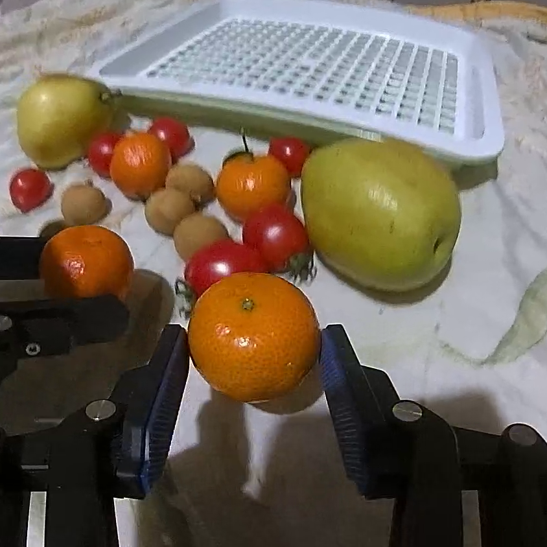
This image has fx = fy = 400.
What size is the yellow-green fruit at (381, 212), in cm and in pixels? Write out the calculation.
True size ≈ 6.1 cm
Edges: (381, 141), (381, 290)
Apparent size = 290 − 141 = 149 px
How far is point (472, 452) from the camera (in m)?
0.063
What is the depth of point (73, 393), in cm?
14.8
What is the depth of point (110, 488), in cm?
6.1
